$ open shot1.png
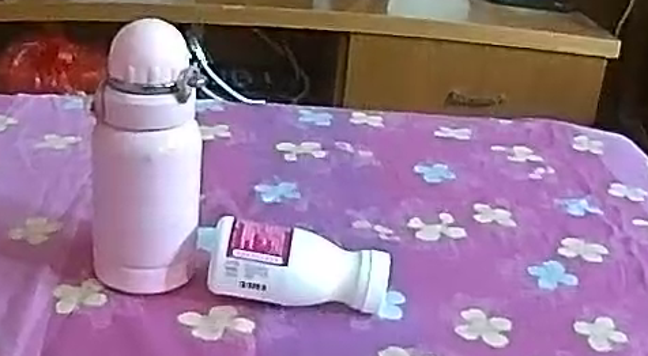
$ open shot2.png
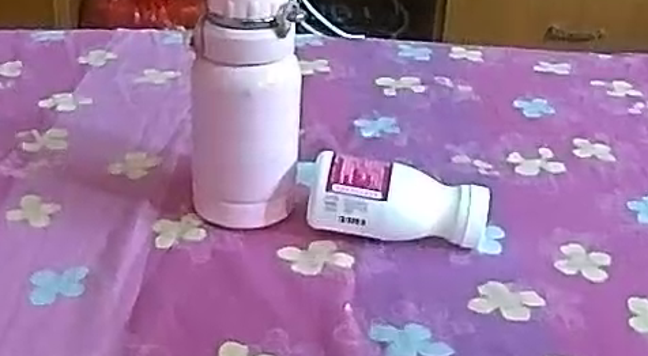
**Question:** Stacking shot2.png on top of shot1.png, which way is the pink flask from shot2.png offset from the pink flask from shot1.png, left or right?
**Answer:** right

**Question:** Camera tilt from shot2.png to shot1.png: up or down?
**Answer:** up

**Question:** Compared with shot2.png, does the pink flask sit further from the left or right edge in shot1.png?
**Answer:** right

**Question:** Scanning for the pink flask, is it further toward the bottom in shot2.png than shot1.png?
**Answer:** no

